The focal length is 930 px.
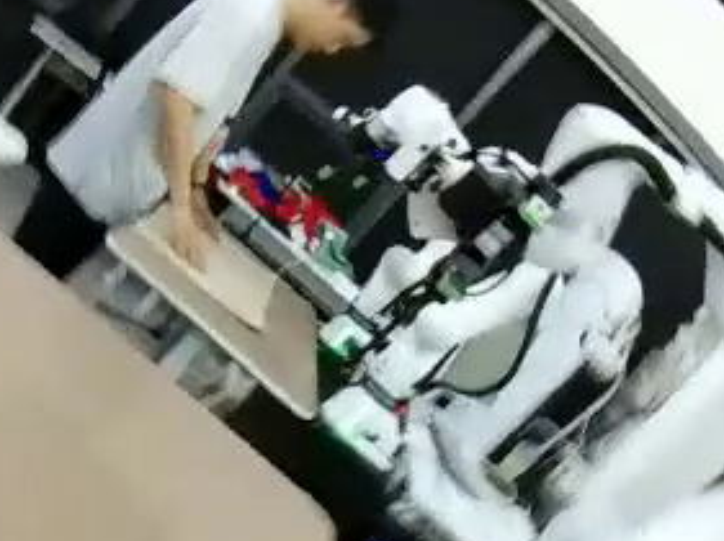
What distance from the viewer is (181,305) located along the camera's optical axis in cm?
195.8

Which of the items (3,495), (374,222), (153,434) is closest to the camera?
(3,495)

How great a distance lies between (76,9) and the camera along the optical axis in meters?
4.761

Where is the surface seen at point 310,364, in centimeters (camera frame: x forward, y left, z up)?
(238.3, 13.1, -24.0)

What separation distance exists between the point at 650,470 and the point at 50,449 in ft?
15.116

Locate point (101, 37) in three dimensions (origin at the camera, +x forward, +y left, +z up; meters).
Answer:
(4.608, 1.307, 1.234)

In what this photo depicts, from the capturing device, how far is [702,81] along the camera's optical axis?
464.0cm

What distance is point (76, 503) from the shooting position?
709mm

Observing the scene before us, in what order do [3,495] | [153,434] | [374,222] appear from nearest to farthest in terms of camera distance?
[3,495]
[153,434]
[374,222]

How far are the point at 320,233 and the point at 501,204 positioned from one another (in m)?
3.749

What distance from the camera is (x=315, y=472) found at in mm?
2090

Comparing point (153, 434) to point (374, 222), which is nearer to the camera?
point (153, 434)

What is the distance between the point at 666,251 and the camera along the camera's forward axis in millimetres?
5338

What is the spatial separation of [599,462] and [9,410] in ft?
16.359

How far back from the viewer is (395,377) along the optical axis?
215.6 cm

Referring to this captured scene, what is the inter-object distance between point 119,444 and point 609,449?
191.03 inches

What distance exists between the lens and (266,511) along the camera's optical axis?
1013mm

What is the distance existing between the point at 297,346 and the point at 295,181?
266.6 centimetres

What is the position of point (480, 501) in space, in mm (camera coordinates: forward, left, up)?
(2521, -337, -630)

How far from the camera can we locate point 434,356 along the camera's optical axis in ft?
7.010

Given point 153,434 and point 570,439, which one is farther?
point 570,439

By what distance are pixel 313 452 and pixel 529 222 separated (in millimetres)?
1350
